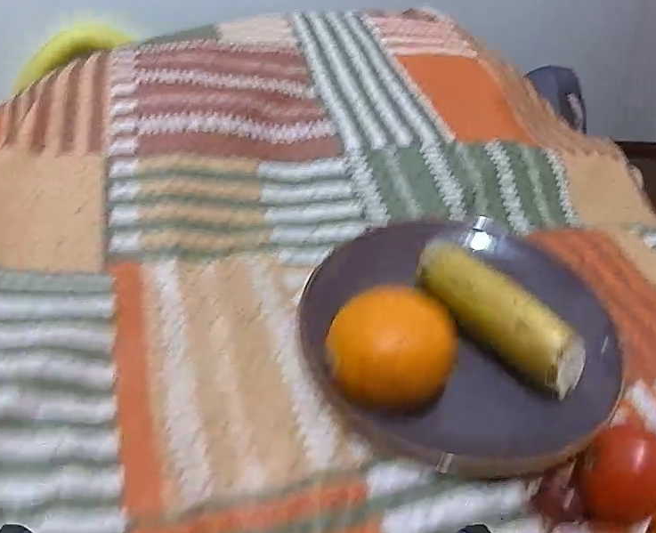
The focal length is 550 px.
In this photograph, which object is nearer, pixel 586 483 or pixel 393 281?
pixel 586 483

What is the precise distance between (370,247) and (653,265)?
0.232 metres

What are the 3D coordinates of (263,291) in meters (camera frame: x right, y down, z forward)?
(-0.040, 0.016, 0.344)

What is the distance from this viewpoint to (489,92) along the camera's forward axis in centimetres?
57.1

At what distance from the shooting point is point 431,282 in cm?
32.0

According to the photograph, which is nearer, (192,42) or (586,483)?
(586,483)

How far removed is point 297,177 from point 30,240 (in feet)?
0.711

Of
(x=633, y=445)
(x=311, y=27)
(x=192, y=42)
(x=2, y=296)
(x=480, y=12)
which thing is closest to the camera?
(x=633, y=445)

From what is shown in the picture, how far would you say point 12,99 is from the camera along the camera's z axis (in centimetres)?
47.5

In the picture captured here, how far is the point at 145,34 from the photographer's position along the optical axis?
3.730ft

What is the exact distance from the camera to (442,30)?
66.8cm

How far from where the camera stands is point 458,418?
0.858 ft

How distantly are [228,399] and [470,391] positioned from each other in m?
0.127

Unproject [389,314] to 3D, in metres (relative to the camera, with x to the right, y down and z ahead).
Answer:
(0.030, 0.022, 0.262)

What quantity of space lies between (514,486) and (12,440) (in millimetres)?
250

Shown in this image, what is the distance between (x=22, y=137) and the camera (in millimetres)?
378

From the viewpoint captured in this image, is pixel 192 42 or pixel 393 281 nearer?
pixel 393 281

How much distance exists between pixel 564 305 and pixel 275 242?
0.205m

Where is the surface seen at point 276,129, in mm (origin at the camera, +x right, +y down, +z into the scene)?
(-43, -123, 478)

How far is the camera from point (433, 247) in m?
0.329

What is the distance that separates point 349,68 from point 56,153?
1.032 feet

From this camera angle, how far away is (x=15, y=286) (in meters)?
0.297

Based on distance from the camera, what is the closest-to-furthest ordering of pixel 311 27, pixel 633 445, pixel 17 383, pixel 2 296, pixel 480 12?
pixel 633 445, pixel 17 383, pixel 2 296, pixel 311 27, pixel 480 12
